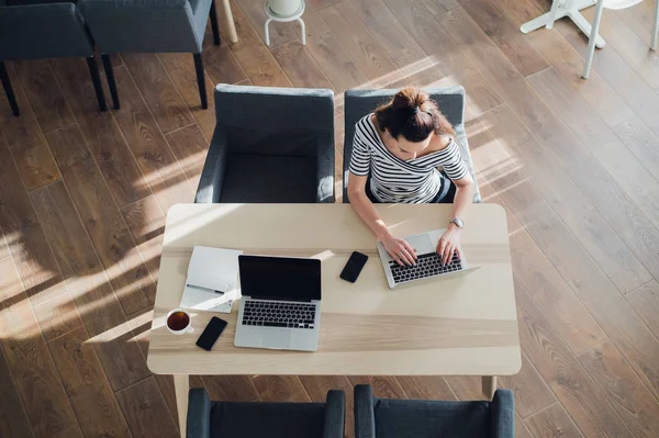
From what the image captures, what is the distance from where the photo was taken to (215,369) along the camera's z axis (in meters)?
2.49

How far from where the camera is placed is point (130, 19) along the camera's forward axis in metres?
3.55

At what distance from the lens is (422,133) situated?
2541 mm

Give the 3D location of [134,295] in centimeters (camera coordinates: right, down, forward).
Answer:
(-90, 35, 352)

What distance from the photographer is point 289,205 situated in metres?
2.84

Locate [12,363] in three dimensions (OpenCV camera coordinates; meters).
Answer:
(-1.39, 0.64, 3.34)

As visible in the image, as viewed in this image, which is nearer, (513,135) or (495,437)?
(495,437)

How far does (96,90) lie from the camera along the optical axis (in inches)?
158

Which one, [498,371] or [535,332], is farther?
[535,332]

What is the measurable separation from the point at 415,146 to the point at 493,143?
58.3 inches

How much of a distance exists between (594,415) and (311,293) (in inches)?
56.3

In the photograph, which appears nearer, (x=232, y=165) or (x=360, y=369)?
(x=360, y=369)

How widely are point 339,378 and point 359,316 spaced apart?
809 mm

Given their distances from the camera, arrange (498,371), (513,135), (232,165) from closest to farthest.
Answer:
(498,371) → (232,165) → (513,135)

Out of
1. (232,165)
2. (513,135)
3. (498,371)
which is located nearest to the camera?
(498,371)

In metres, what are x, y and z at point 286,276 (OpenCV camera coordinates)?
(-0.15, 0.19, 2.55)

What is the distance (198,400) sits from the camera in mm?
2539

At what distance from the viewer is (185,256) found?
2.72m

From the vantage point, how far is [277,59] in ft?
14.1

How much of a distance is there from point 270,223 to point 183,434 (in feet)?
2.81

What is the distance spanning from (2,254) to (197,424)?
1678 millimetres

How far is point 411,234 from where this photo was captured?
9.02ft

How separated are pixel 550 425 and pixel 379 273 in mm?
1127
